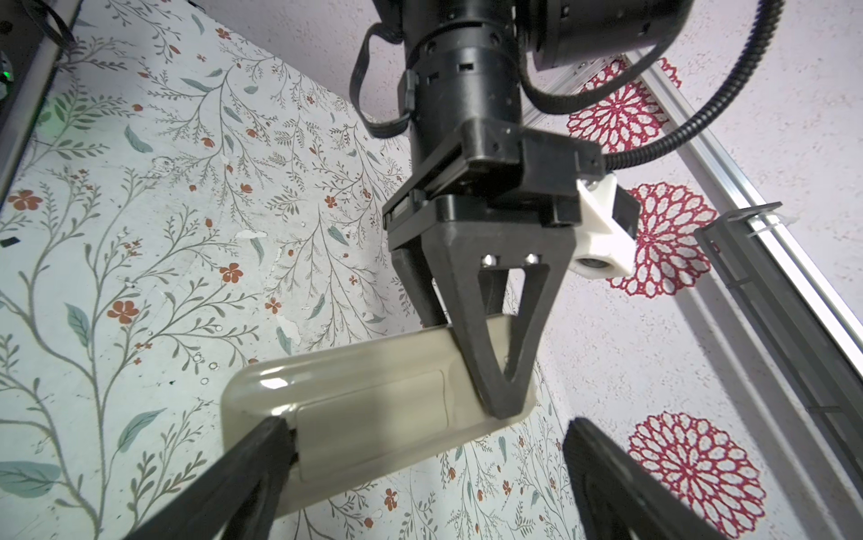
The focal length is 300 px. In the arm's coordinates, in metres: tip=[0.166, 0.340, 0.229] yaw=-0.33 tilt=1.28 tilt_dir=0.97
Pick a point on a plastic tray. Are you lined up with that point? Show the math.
Plastic tray: at (374, 397)
Going straight down, the gripper lands at: (378, 448)
Error right in the image ≈ -0.008 m
Error up in the image ≈ 0.014 m
Image right, in the arm's axes = (cos(yaw), sin(yaw)) = (cos(-0.33), sin(-0.33)) = (0.946, -0.324)
Image up, in the arm's axes = (-sin(yaw), cos(yaw)) = (0.324, 0.946)
Move = error right × image right + error up × image up = -0.008 × (0.946, -0.324) + 0.014 × (0.324, 0.946) = (-0.003, 0.016) m
Target = tip + move = (0.166, 0.340) + (-0.003, 0.016) = (0.163, 0.356) m
Distance to move = √((-0.003)² + 0.016²) = 0.016 m
Lined up (within 0.02 m)? 0.016 < 0.02, so yes
